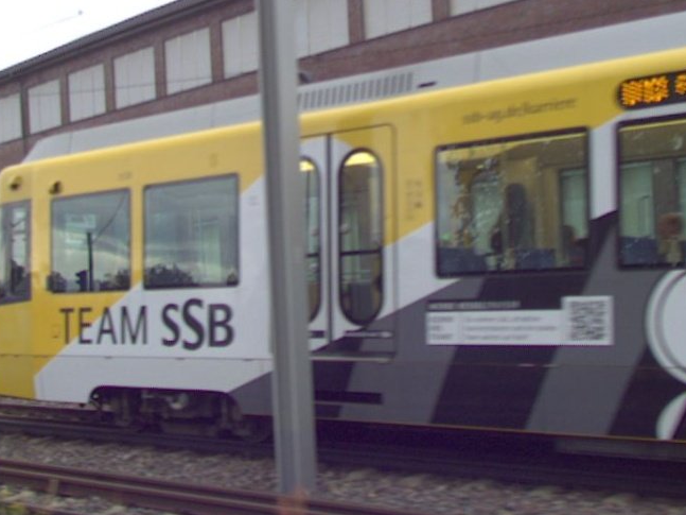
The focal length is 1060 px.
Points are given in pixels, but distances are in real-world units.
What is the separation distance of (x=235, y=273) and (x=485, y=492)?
492 centimetres

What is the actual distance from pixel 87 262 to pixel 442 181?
19.8 ft

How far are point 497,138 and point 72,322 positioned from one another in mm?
5893

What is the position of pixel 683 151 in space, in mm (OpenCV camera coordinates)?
(3303, -996, 10713)

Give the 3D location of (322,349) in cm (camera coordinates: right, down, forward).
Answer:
(-21, 88, 1029)

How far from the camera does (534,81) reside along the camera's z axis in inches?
361

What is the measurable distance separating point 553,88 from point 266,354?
151 inches

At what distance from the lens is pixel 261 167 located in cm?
1085

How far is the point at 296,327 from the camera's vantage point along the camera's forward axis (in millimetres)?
9823

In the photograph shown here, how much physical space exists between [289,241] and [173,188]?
2.31 metres

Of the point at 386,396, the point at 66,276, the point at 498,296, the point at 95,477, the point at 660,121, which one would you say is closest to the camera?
the point at 660,121

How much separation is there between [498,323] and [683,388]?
1.64 meters

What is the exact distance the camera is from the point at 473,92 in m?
9.50

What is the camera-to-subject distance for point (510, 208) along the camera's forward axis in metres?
11.4

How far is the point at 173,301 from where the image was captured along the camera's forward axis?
37.8 feet

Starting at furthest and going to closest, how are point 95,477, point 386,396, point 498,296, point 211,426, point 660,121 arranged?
1. point 211,426
2. point 95,477
3. point 386,396
4. point 498,296
5. point 660,121

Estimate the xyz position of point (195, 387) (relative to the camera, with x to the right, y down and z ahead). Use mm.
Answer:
(-1609, 1361, 11318)

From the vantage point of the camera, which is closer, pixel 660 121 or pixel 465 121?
pixel 660 121

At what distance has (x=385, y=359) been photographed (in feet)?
32.4

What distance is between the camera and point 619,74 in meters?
8.69

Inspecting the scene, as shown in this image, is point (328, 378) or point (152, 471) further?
point (152, 471)

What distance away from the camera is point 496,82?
9.72m
